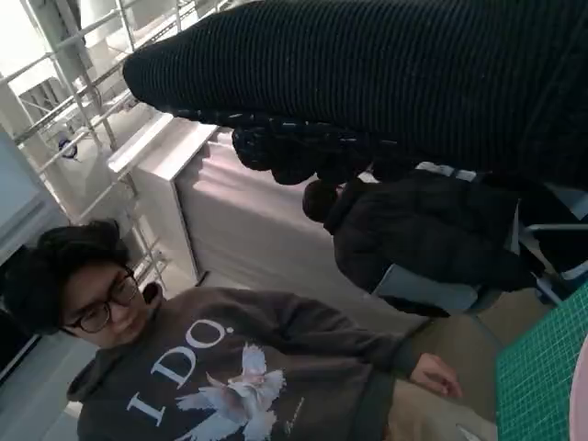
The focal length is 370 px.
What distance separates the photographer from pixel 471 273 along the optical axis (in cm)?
120.8

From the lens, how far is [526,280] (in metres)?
1.188

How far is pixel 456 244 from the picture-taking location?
123.7cm

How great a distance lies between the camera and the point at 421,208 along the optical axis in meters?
1.346

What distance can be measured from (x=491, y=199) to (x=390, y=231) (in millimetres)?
373

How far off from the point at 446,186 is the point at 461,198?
0.230 ft

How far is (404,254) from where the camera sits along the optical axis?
131.4cm

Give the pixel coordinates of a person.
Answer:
(211, 367)

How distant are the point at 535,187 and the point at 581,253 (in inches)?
12.40

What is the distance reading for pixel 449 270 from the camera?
1.236 m

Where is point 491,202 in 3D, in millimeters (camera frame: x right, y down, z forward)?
(710, -60, 1318)

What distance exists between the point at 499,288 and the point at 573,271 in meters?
0.544

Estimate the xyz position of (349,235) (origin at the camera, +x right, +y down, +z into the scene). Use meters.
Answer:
(0.228, 0.066, 1.489)

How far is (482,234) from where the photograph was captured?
127.6 cm

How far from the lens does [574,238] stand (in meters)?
1.504
